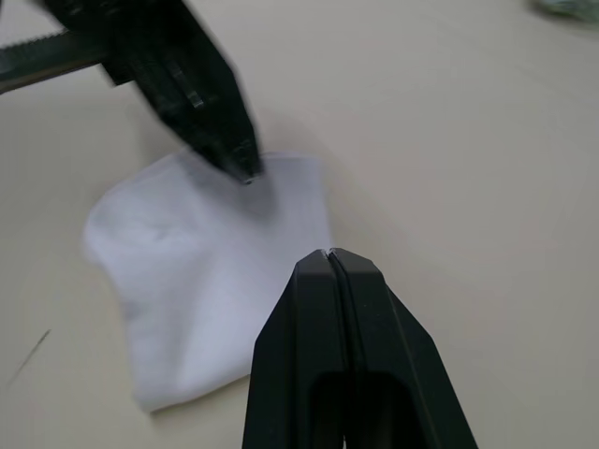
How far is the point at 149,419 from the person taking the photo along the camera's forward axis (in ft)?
0.378

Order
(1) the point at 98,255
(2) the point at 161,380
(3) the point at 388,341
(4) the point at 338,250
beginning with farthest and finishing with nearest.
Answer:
(1) the point at 98,255 → (2) the point at 161,380 → (4) the point at 338,250 → (3) the point at 388,341

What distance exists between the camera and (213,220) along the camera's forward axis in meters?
0.161

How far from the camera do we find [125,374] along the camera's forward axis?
12.4 centimetres

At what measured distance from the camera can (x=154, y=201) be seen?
165 millimetres

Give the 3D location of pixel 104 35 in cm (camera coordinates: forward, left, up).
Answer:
(14.4, 7.7, 7.5)

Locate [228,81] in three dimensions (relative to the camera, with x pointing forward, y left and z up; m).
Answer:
(0.133, 0.025, 0.052)

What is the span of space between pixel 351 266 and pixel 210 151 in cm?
8.5

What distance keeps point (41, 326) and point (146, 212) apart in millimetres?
59

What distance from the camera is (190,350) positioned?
12.7 centimetres

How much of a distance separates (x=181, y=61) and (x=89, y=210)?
3.54 inches

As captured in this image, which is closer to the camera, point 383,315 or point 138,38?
point 383,315

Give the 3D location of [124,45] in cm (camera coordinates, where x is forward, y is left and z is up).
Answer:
(13.8, 6.7, 6.8)

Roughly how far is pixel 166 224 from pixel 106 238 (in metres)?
0.025

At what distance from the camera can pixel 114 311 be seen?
0.140 metres

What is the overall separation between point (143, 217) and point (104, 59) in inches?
2.75

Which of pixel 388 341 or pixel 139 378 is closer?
pixel 388 341

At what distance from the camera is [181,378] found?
0.399ft

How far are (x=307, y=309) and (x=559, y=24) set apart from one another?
417 millimetres

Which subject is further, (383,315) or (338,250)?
(338,250)

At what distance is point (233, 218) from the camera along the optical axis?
0.162m

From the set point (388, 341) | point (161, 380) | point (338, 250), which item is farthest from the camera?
point (161, 380)

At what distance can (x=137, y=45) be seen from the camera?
0.133 meters
